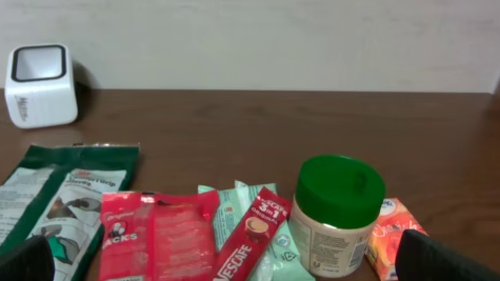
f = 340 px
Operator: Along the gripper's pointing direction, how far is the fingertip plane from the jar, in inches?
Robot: 5.5
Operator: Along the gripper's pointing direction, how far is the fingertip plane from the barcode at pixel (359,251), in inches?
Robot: 5.4
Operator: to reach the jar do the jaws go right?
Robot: Yes.
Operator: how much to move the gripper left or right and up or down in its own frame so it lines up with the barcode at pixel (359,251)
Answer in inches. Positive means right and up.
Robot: [+4.3, -4.8]
